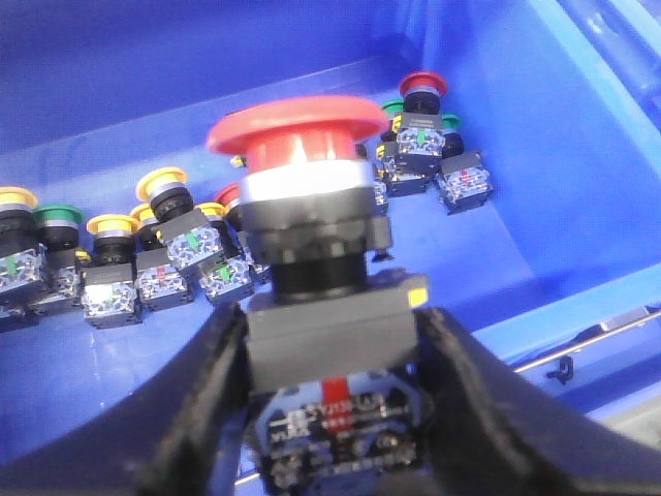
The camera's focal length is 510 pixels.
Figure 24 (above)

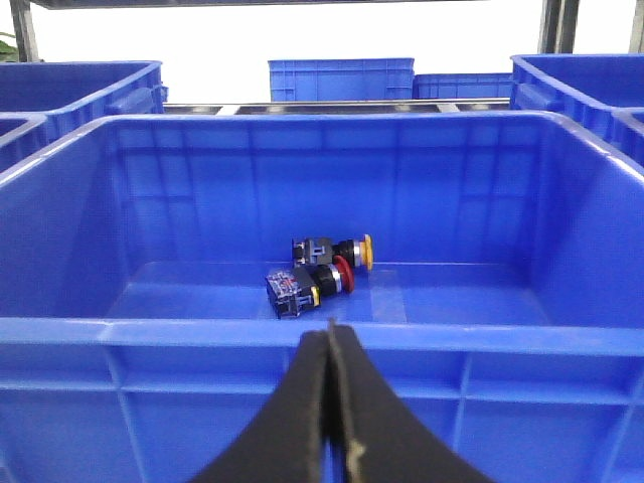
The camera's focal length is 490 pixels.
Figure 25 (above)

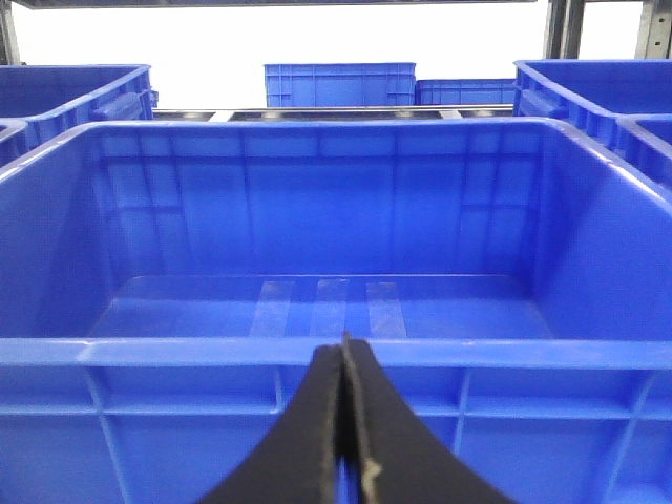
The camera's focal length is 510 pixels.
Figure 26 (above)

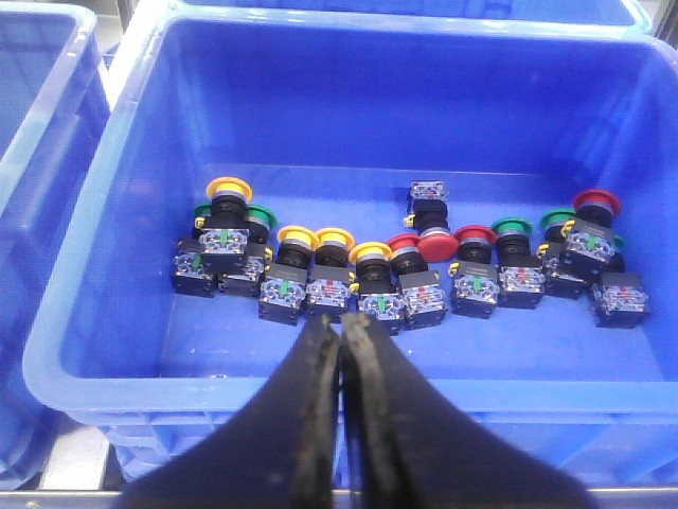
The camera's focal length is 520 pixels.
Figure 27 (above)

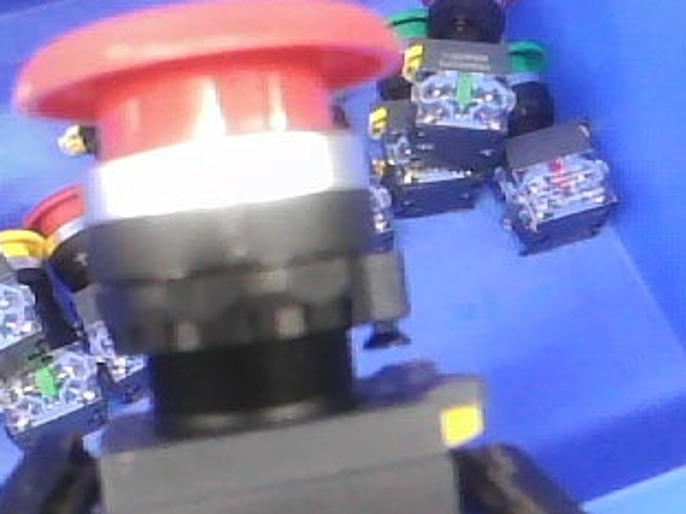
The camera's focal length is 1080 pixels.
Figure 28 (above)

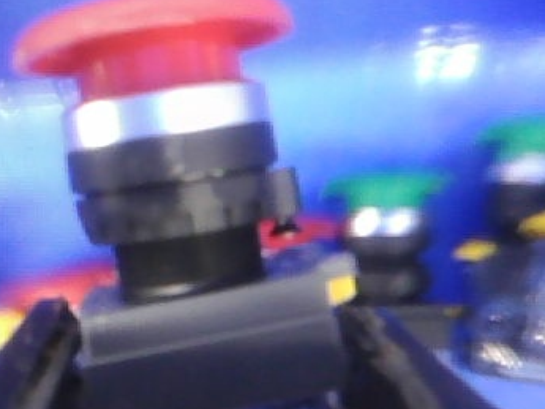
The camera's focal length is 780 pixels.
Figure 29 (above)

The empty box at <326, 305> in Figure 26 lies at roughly 46.4 cm from the camera.
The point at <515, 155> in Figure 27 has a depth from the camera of 53.7 cm.
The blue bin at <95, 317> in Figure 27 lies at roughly 27.8 cm from the camera.
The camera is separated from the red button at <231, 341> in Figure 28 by 10.2 cm.
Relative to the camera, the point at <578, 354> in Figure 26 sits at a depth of 17.8 cm.
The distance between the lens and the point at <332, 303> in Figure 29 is 10.7 cm.
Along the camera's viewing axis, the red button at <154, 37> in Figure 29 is 10.2 cm out.
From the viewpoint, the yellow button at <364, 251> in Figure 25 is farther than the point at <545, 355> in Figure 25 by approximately 29.4 cm.
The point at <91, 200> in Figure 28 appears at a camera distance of 11.0 cm.
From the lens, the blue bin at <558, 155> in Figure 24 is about 33.1 cm away.
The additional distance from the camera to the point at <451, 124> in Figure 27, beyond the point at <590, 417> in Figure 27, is 25.0 cm.
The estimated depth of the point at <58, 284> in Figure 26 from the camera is 39.6 cm.
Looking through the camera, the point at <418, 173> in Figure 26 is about 45.7 cm away.
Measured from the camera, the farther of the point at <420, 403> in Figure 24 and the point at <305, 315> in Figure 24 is the point at <305, 315> in Figure 24.
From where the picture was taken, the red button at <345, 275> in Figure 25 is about 45.6 cm away.
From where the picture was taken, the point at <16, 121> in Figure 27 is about 48.1 cm away.
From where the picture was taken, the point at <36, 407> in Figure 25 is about 20.8 cm away.
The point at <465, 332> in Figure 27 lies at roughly 43.7 cm from the camera.
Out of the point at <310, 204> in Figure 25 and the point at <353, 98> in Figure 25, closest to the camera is the point at <310, 204> in Figure 25.
